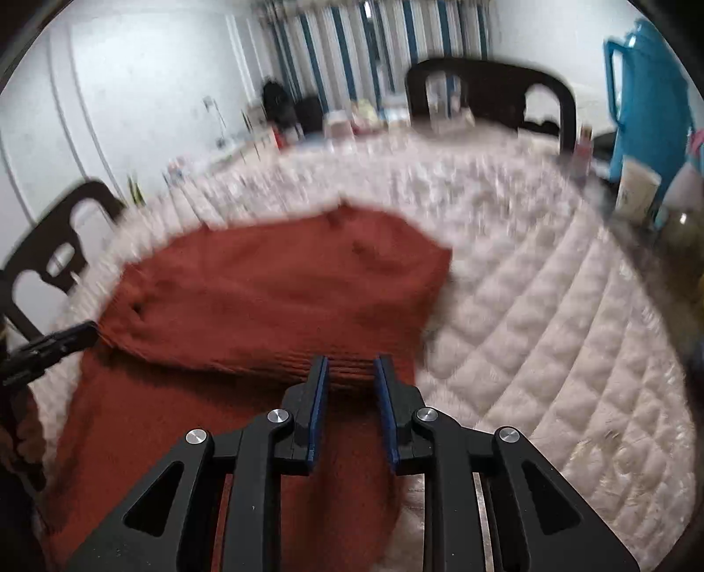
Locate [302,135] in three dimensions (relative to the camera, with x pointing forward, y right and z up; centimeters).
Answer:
(318.4, -63.8, 216.3)

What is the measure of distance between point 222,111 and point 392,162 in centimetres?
286.6

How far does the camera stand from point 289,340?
0.143 m

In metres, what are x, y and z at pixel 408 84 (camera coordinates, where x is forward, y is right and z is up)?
(0.403, 0.114, 0.413)

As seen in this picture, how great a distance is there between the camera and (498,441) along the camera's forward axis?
0.205ft

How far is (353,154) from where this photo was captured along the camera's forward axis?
1.316ft

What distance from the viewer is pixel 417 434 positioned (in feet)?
0.242

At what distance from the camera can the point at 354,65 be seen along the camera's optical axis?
9.391ft

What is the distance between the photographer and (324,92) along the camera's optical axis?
3.216 metres

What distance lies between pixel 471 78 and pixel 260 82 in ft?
12.422

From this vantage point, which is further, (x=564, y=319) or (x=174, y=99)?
(x=174, y=99)

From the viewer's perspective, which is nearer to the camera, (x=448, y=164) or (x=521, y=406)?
(x=521, y=406)

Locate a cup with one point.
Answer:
(637,188)

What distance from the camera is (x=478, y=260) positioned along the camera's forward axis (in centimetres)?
19.7

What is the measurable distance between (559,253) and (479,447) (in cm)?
20.2

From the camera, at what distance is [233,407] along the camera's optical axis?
139mm

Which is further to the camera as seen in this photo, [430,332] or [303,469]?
[430,332]

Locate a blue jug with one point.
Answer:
[647,101]

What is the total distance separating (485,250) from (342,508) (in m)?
0.207
